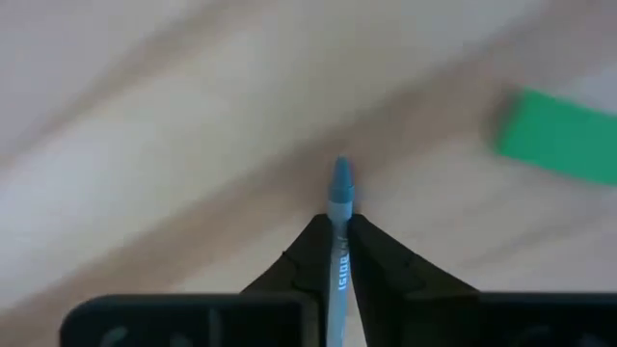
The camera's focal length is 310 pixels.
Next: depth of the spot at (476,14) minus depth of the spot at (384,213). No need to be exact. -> I'd say -1 inch.
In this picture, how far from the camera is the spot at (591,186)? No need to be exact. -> Approximately 4 inches.
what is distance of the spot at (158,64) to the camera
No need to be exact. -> 4 inches from the camera.
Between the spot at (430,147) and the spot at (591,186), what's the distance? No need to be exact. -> They're about 2 inches apart.
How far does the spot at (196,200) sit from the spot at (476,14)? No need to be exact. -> It comes to 4 inches.
